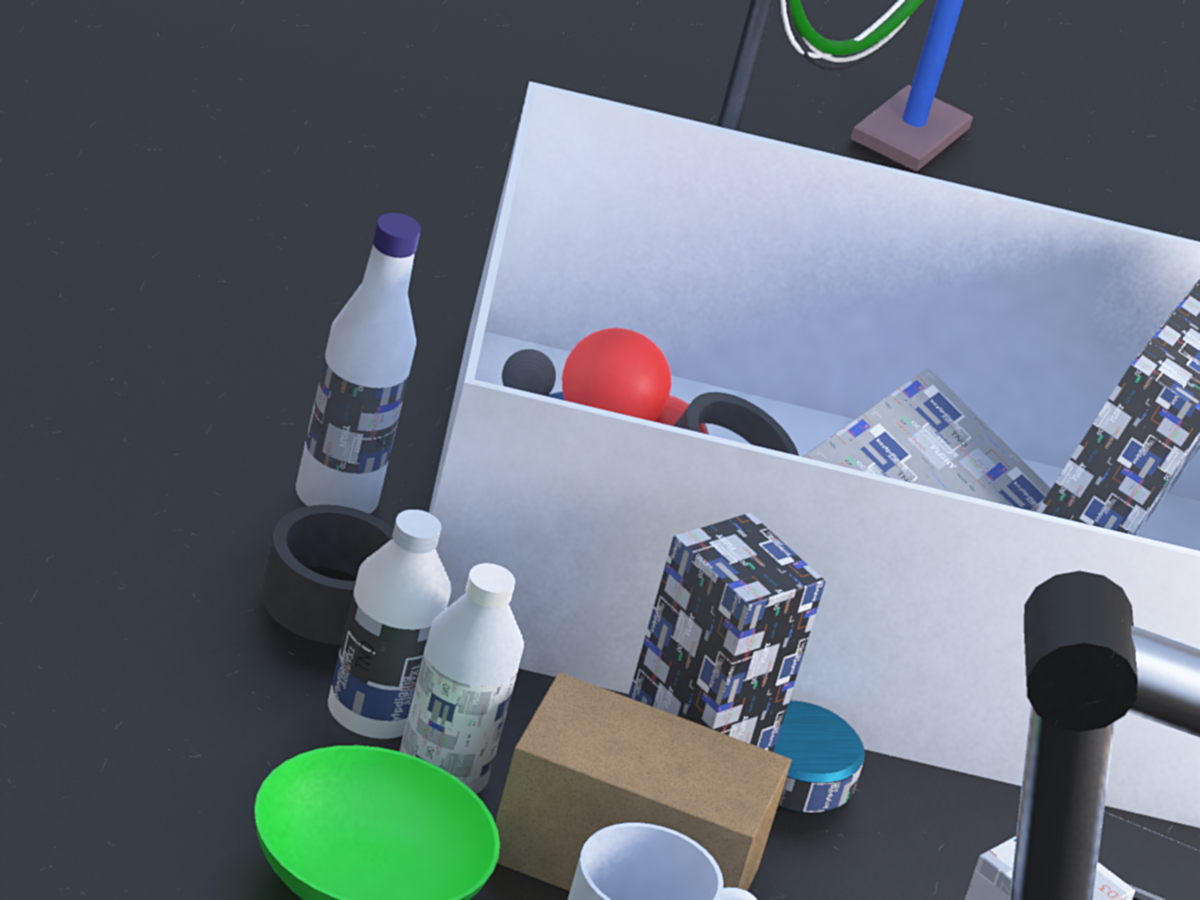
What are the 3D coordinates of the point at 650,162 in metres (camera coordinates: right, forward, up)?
(0.037, 3.569, 0.211)

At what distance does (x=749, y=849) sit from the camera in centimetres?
310.3

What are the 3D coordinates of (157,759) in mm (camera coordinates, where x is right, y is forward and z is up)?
(-289, 3184, -202)

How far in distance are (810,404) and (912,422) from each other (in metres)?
0.24

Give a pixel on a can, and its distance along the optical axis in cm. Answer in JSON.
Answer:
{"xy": [818, 758], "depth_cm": 327.9}

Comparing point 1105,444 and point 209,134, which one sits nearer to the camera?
point 1105,444

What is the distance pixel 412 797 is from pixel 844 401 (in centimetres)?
64.1

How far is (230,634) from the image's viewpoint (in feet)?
10.85

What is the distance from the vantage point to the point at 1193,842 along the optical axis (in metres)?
3.35

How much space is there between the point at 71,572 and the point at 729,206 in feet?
1.92

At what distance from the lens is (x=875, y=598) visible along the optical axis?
3284 mm

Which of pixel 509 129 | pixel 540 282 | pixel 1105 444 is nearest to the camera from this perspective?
pixel 1105 444

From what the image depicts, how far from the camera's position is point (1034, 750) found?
2.82 m

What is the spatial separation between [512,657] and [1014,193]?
99.1cm

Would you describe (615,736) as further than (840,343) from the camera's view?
No

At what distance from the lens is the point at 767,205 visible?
11.746ft

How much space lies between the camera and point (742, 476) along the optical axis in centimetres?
323.9

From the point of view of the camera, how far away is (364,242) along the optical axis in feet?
12.25
